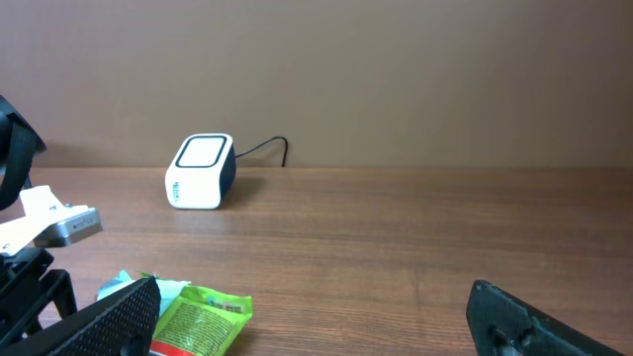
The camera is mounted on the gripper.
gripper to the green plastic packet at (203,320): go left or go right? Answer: left
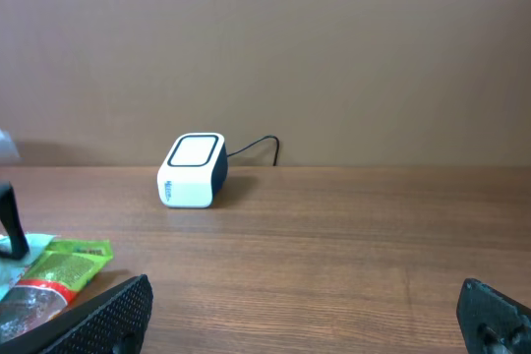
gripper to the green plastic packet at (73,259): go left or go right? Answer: left
